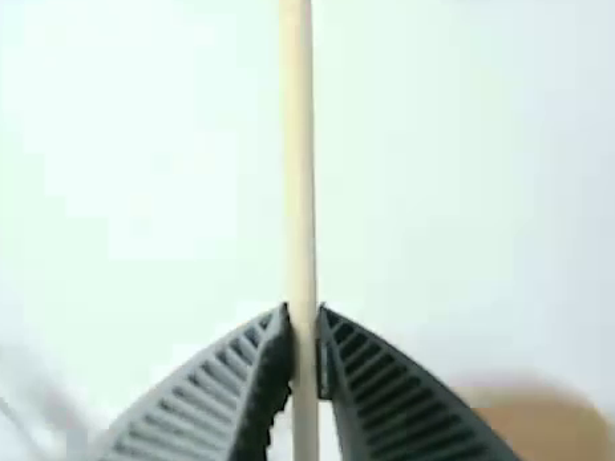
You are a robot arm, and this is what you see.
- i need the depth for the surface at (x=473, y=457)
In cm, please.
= 8.4
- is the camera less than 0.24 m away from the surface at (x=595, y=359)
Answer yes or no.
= no
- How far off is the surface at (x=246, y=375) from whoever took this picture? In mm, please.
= 102
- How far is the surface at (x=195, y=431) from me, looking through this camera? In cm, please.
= 8.9
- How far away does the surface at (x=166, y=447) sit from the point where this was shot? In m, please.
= 0.087
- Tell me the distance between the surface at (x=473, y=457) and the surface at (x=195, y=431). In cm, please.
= 4.0
